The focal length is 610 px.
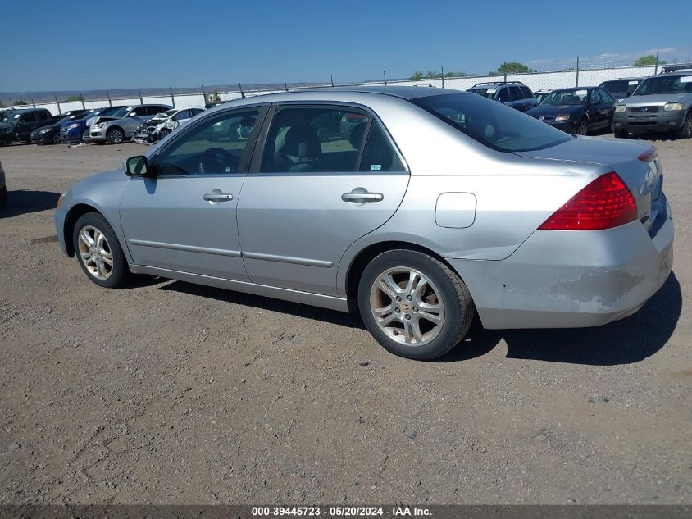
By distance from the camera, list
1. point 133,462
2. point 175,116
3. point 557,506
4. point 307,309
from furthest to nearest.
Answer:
point 175,116
point 307,309
point 133,462
point 557,506

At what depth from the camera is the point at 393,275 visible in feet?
12.3

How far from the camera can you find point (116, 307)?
5120mm

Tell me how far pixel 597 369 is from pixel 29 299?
4701 millimetres

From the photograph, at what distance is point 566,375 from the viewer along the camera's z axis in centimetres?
356

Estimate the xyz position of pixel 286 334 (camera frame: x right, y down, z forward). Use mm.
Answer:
(-431, 540, 4402)

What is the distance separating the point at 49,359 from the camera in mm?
4213

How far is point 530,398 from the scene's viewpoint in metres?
3.34

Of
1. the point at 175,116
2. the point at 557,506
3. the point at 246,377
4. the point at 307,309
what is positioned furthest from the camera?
the point at 175,116

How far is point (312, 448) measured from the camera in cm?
303

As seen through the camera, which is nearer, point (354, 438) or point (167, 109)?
point (354, 438)

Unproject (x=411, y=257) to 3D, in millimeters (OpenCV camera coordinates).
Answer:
(384, -10, 3582)

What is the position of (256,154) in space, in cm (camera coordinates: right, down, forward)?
(-63, -74, 428)

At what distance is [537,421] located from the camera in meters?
3.12

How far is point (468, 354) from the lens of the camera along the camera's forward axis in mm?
3895

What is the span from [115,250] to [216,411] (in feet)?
8.04

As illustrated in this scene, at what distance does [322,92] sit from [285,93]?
346mm

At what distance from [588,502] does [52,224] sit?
326 inches

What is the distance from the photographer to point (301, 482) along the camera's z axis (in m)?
2.77

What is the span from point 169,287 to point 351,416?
2.91 metres

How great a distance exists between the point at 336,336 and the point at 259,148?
143 cm

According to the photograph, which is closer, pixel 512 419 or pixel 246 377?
pixel 512 419

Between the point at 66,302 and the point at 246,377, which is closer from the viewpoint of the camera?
the point at 246,377
